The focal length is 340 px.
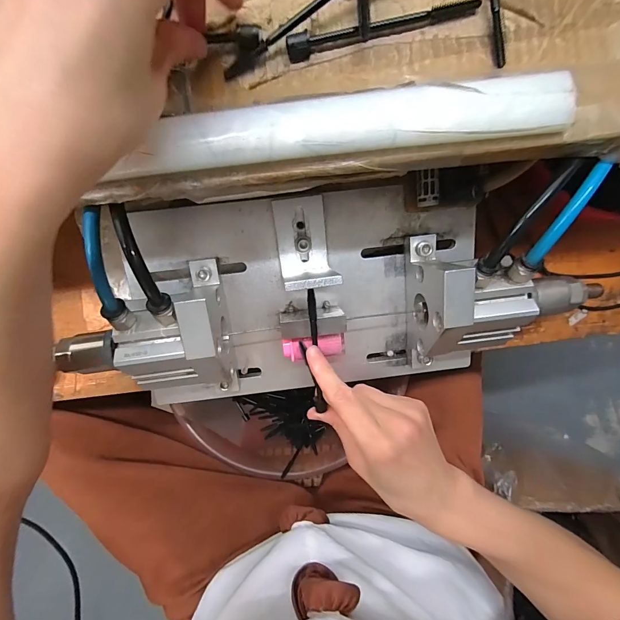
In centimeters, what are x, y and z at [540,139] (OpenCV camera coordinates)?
(11.7, -8.6, 18.3)

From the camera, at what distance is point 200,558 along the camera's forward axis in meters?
0.381

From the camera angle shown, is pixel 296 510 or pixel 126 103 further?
pixel 296 510

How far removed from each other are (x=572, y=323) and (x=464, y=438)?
19.9 cm

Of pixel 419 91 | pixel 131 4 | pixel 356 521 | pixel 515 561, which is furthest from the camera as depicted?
pixel 356 521

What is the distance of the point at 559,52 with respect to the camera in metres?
0.187

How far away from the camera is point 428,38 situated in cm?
18.7

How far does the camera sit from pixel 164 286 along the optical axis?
0.258 m

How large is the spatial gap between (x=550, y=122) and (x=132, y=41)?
0.188 meters

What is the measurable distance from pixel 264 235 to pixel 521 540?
1.004ft

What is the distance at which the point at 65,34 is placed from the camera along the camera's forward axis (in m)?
0.104

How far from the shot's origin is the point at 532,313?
229mm

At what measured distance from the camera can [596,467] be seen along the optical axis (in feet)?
2.122

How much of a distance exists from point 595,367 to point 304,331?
47.90 inches

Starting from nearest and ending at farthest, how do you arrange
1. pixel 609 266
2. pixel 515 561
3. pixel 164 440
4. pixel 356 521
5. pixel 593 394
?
pixel 515 561 → pixel 609 266 → pixel 356 521 → pixel 164 440 → pixel 593 394

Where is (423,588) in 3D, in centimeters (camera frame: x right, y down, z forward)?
(11.1, 27.5, 32.6)

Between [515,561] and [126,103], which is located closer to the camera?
[126,103]

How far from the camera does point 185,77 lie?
18.4 centimetres

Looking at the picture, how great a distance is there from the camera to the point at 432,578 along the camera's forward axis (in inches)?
13.13

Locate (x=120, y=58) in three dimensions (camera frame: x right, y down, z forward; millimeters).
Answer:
(-65, -85, 117)

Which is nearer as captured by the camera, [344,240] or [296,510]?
[344,240]

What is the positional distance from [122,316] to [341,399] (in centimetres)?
14.9

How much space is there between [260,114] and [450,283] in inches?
5.68
